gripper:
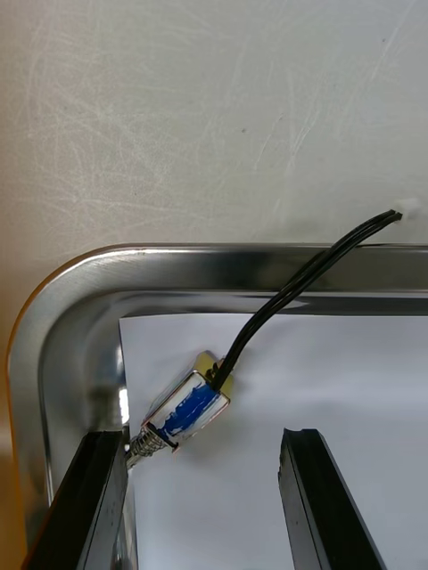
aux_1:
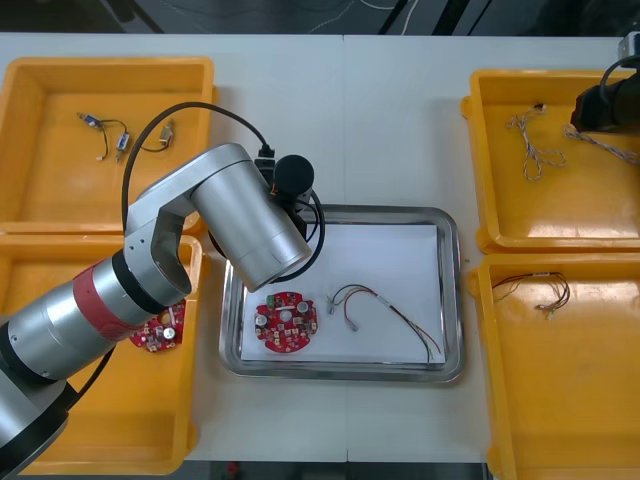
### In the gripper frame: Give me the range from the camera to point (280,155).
11.3 centimetres

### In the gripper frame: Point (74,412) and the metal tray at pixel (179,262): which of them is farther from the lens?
point (74,412)

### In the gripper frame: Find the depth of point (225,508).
13.2 centimetres

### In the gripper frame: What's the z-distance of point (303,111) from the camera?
11.0 centimetres

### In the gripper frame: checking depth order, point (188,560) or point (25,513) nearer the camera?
point (25,513)

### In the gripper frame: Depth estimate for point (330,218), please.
11.5 centimetres

